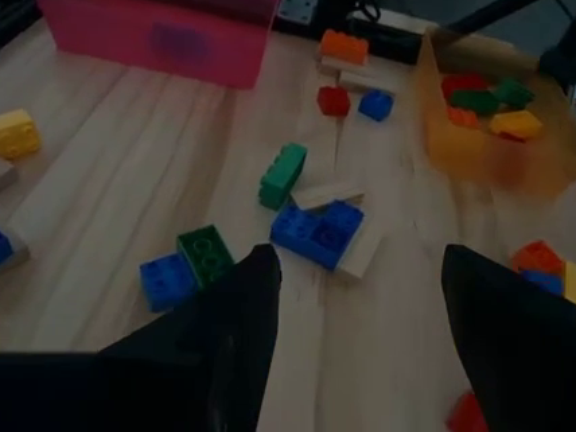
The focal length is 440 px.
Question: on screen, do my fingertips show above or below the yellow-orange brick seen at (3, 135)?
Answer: Below

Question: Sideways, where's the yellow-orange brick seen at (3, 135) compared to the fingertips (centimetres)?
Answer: Left by 28.3 centimetres

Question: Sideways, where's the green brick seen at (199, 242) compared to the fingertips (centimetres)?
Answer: Left by 11.0 centimetres

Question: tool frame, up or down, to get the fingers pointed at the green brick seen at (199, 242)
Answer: Down

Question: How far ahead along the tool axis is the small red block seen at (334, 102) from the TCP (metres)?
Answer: ~0.437 metres

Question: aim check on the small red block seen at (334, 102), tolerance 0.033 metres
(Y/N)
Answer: Y

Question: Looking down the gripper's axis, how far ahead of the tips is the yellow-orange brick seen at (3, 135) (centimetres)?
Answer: ~26.0 centimetres

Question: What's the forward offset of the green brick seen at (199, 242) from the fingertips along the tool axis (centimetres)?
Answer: ~21.0 centimetres

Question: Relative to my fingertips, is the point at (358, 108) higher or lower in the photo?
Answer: Higher

